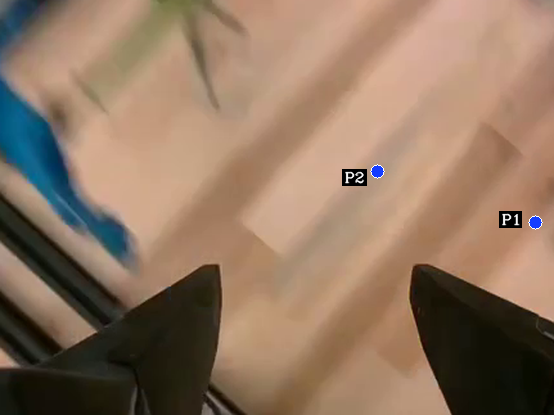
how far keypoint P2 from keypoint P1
131mm
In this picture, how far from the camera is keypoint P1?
326mm
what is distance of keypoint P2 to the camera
330mm
